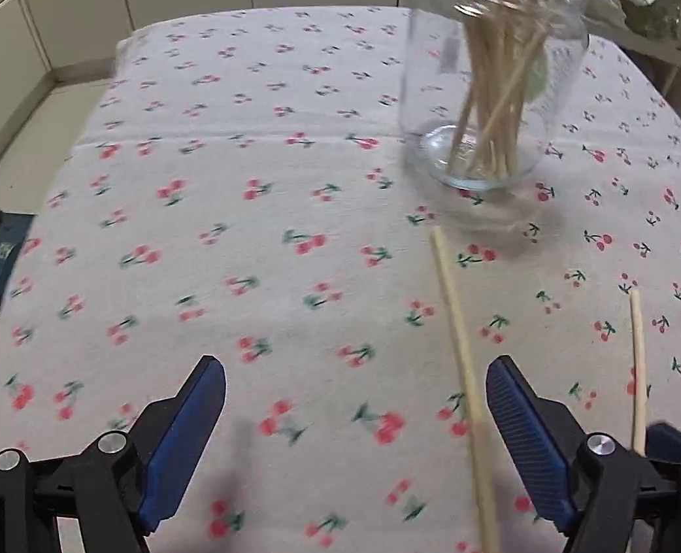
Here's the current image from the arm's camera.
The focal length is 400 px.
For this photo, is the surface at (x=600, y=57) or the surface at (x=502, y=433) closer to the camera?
the surface at (x=502, y=433)
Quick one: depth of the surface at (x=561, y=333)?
161 millimetres
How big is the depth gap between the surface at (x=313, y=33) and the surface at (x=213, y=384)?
182 millimetres
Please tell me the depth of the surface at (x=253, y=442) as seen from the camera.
137 millimetres
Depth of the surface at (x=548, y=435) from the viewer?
77 millimetres
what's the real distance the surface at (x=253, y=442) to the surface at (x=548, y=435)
102 millimetres
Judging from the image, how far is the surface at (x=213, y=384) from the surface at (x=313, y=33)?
297 millimetres
